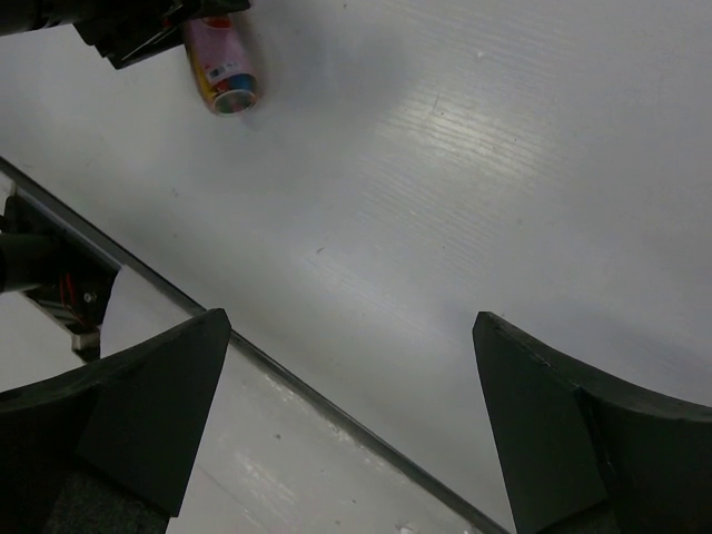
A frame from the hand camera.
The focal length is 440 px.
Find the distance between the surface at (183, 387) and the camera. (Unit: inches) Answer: 4.5
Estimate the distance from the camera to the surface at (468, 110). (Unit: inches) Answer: 11.1
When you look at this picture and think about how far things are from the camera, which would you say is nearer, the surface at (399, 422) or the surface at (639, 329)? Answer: surface at (639, 329)
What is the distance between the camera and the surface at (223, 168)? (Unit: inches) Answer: 14.8
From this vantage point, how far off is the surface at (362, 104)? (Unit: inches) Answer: 12.3
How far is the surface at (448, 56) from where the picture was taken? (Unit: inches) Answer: 11.2
